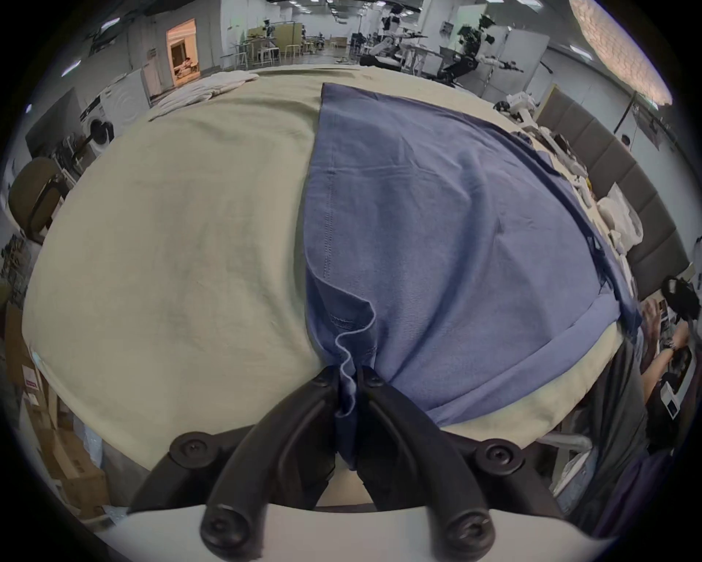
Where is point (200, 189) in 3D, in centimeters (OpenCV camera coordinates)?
(-13.3, -8.1, 13.9)

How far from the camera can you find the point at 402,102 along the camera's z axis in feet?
0.814

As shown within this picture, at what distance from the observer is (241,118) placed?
202 mm

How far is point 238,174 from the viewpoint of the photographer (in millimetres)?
151

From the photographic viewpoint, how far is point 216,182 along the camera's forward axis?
14.5cm

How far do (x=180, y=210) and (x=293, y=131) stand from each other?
5.78 inches

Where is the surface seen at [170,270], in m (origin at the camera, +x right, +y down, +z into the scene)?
(-0.130, -0.008, 0.112)

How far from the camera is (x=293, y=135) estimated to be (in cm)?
18.5

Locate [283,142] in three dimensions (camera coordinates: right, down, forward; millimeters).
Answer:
(-71, -145, 178)

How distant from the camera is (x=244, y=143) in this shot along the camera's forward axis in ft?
0.561

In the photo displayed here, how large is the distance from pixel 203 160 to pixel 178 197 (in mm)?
56

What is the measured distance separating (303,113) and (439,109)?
0.788 feet

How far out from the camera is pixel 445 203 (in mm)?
194

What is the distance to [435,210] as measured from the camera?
0.189 m

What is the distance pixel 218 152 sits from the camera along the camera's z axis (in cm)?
16.3
